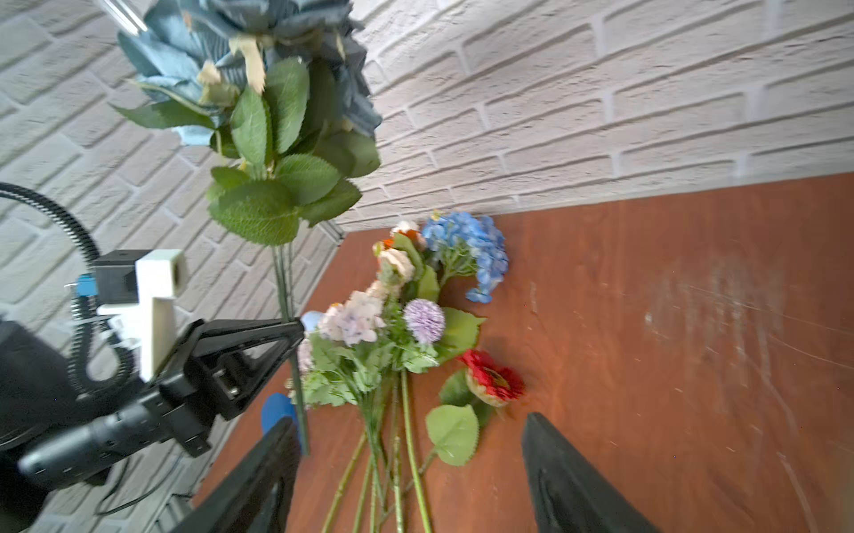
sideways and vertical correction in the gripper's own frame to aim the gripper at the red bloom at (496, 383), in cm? Right: 11.2 cm, down: 21.0 cm.
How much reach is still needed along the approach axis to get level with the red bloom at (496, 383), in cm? 20.6 cm.
